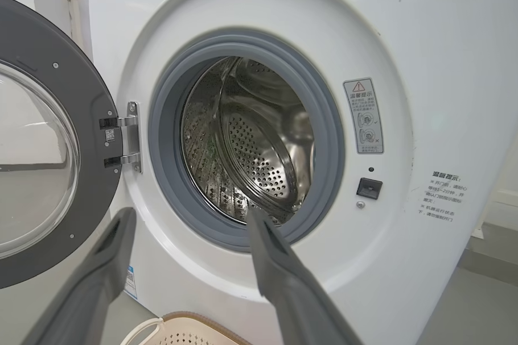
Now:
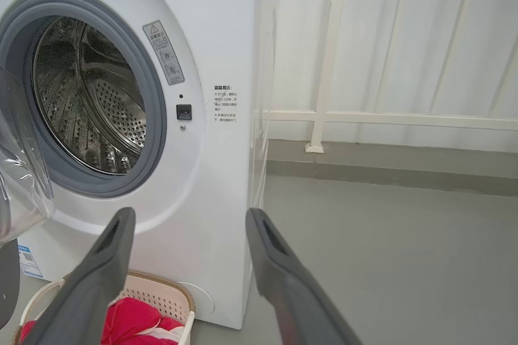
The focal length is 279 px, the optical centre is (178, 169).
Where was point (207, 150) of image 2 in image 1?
[393, 243]
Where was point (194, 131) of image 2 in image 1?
[377, 213]
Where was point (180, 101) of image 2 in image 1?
[367, 174]
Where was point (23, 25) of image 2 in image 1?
[198, 61]
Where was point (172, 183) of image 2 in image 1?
[321, 262]
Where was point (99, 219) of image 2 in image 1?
[211, 266]
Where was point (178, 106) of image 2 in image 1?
[363, 180]
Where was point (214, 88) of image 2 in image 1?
[433, 174]
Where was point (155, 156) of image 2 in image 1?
[310, 224]
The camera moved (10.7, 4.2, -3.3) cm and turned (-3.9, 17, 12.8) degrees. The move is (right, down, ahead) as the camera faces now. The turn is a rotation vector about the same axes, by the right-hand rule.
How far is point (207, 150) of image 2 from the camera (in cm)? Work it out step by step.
Same point in image 1: (393, 243)
Lens distortion: too large to triangulate
Depth ~ 39.1 cm
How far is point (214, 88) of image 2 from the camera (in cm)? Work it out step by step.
Same point in image 1: (433, 174)
Lens distortion: too large to triangulate
Depth ~ 35.0 cm
